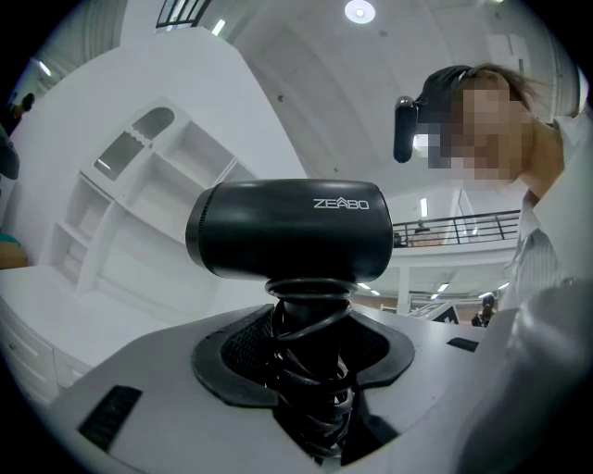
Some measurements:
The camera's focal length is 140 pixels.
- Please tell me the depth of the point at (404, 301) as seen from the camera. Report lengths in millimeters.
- The estimated depth of the point at (404, 301) from the camera is 2457 millimeters.
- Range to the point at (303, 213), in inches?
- Measured from the camera, the point at (303, 213) is 3.3 inches away.
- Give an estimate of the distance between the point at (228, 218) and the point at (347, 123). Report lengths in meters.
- In the real scene, the point at (228, 218) and the point at (347, 123) are separated by 4.580 meters, point to point.
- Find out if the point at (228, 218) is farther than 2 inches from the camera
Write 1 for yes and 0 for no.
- 1
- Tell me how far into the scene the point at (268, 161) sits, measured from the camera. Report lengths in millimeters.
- The distance between the lens and the point at (268, 161) is 1280 millimeters.
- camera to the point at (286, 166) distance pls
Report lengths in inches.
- Measured from the camera, the point at (286, 166) is 58.1 inches away.
